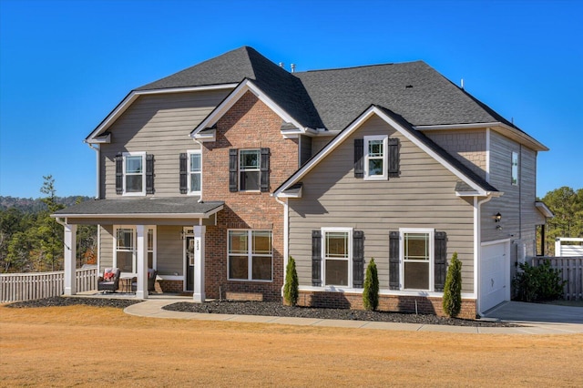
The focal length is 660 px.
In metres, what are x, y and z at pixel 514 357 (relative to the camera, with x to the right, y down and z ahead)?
(4.53, 3.32, 13.35)

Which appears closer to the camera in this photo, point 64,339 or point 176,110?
point 64,339

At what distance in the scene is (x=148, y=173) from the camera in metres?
25.9

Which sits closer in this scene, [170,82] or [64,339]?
[64,339]

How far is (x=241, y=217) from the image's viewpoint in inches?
914

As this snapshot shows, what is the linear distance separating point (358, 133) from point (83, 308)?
35.9ft

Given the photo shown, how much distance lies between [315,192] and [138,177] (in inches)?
334

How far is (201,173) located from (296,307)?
20.7 feet

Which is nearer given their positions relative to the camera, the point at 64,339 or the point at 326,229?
the point at 64,339

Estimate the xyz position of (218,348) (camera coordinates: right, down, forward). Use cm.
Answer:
(-163, 344, 1462)

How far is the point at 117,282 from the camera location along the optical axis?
25.1 metres

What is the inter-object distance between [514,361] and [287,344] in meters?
4.95

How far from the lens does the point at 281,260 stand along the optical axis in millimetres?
22484

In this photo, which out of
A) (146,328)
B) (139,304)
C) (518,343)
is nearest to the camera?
(518,343)

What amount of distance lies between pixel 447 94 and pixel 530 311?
7.85m

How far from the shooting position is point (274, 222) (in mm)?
22688

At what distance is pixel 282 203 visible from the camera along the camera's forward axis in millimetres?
22047

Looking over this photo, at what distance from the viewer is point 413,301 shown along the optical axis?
19.9 m

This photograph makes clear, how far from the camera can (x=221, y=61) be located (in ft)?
87.2

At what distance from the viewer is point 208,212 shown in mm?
22250

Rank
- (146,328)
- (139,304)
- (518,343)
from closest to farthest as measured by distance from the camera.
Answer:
(518,343)
(146,328)
(139,304)

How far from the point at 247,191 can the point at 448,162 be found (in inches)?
290

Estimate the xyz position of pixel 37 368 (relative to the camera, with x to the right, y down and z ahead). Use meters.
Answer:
(-4.83, 3.32, 12.49)
